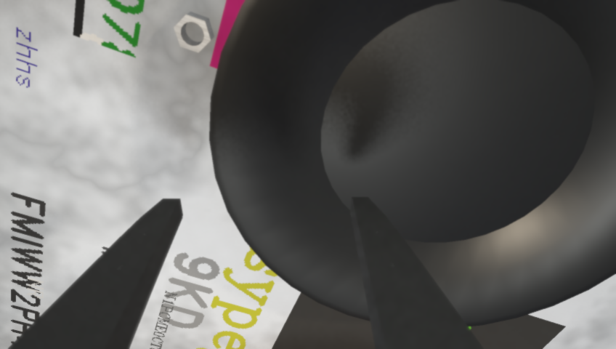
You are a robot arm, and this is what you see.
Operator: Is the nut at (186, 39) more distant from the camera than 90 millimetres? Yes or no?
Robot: yes
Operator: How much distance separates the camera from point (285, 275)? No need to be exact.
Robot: Maybe 155 millimetres.
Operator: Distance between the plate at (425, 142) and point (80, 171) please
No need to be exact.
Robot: Roughly 125 millimetres in a straight line.
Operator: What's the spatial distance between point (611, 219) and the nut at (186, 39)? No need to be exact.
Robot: They're about 153 millimetres apart.
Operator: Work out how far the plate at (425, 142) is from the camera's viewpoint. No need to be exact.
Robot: 139 millimetres, roughly.
